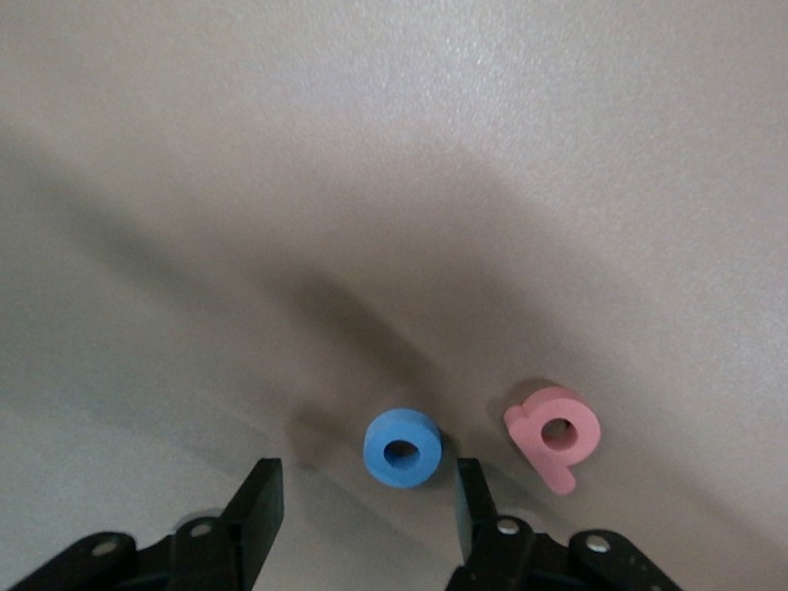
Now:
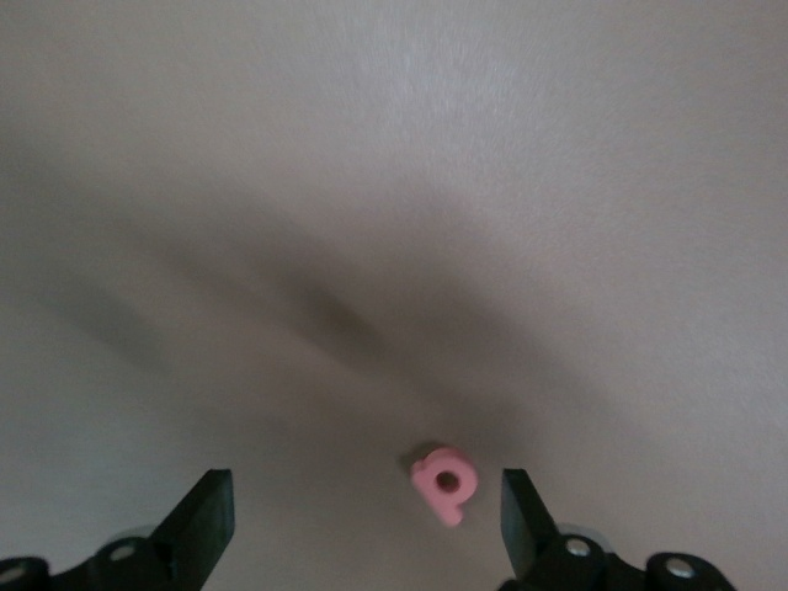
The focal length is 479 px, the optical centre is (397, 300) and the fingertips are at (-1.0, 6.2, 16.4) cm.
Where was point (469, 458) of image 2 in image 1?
[586, 400]
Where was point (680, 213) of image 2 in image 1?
out of view
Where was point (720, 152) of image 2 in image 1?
out of view
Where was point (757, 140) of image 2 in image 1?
out of view
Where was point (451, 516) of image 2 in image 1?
[565, 482]
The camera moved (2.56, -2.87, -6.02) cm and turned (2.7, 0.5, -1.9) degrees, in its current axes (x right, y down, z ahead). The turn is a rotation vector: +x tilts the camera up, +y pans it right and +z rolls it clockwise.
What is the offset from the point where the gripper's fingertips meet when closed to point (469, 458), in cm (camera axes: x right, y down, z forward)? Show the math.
Same point in image 1: (586, 400)
Lens distortion: small
With the camera's turn undone = (586, 400) rotated by (-2.7, -0.5, 1.9) degrees = (579, 430)
Parallax in x = 579 - 469 = 110 px
Pixels from centre = 579 - 397 = 182 px
Depth = (focal length * move right - pixels from centre * move ahead) / parallax = (479 * 2.56 - 182 * (-6.02)) / 110 = (1226.24 - (-1095.64)) / 110 = 2321.88 / 110 = 21.1 cm
Right of the camera = (x - centre x) * depth / focal length = (469 - 397) * 21.1 / 479 = 3.2 cm
Down from the camera = (y - centre y) * depth / focal length = (458 - 300) * 21.1 / 479 = 7.0 cm
From the fingertips = (right, down, depth) - fingertips = (3.2, 7.0, 21.1) - (-1.0, 6.2, 16.4) = (4.2, 0.8, 4.7) cm
Would closing now pinch that exact spot? no
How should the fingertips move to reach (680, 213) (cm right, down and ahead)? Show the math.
Same point in image 1: out of view, so can't triangulate
Estimated depth ~ 18.1 cm
Right of the camera = (x - centre x) * depth / focal length = (680 - 397) * 18.1 / 479 = 10.7 cm
Down from the camera = (y - centre y) * depth / focal length = (213 - 300) * 18.1 / 479 = -3.3 cm
From the fingertips = (right, down, depth) - fingertips = (10.7, -3.3, 18.1) - (-1.0, 6.2, 16.4) = (11.7, -9.5, 1.7) cm
Would closing now pinch that exact spot? no
